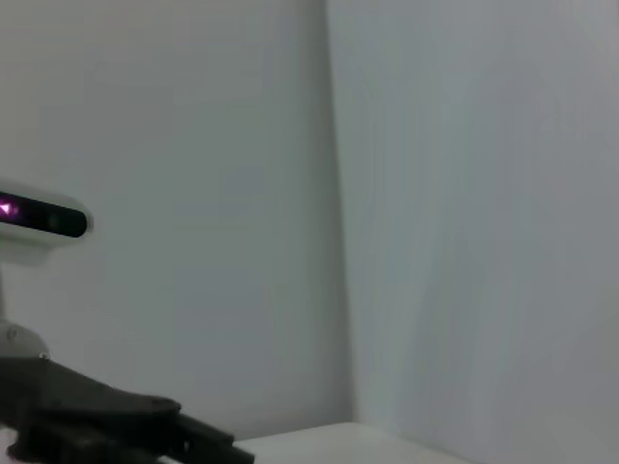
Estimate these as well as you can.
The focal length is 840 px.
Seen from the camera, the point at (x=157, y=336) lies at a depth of 0.895 m.
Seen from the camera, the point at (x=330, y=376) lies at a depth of 1.010 m.
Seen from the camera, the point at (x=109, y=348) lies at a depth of 0.868 m.
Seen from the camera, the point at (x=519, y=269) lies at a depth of 0.710 m.
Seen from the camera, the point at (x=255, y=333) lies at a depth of 0.957 m.
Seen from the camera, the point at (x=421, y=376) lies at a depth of 0.858 m.
